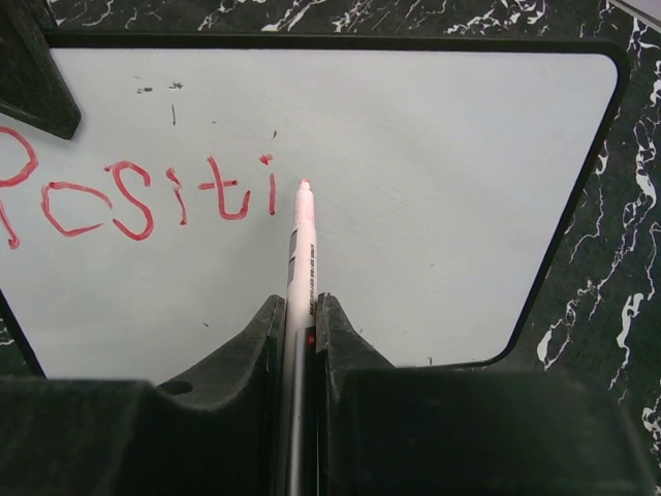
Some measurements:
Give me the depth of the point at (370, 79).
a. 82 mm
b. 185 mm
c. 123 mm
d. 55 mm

b

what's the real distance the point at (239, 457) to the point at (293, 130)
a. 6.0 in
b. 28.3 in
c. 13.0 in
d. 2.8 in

a

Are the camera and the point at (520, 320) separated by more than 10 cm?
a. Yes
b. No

a

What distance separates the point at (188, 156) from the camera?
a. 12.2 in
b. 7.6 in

b

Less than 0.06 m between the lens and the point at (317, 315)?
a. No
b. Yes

a

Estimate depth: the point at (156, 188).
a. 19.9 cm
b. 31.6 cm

a

